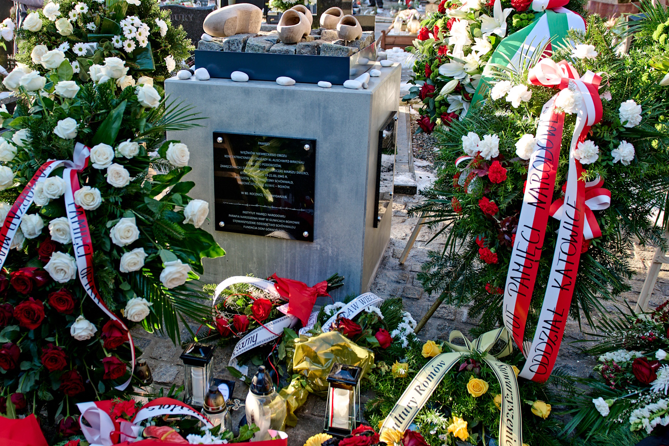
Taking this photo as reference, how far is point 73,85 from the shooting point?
2.76 m

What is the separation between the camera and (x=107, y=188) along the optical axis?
2678 mm

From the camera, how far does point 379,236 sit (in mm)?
4159

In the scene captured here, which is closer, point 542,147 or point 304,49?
point 542,147

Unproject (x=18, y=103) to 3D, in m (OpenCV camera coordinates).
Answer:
(-1.71, -0.65, 3.26)

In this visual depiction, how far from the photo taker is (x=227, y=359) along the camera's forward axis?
3194mm

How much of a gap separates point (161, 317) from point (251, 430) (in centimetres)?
72

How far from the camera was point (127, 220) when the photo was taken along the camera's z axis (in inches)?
99.2

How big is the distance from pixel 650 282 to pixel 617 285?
895 millimetres

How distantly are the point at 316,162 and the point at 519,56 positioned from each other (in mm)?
1139

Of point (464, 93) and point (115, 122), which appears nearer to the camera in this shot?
point (115, 122)

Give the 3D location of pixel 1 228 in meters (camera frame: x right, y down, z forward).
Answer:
(-1.42, 0.02, 2.56)

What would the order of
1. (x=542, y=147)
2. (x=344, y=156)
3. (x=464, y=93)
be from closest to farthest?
(x=542, y=147) → (x=344, y=156) → (x=464, y=93)

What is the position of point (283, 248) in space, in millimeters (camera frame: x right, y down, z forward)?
(-299, 148, 3642)

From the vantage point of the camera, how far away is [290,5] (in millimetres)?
5879

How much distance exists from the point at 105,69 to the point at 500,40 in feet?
7.30

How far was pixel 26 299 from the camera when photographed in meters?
2.58

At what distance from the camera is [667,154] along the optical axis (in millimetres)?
2770

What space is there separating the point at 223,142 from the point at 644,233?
2112 mm

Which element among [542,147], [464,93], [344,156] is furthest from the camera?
[464,93]

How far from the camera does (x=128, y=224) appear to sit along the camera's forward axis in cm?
251

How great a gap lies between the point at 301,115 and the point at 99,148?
44.3 inches

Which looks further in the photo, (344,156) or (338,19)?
(338,19)
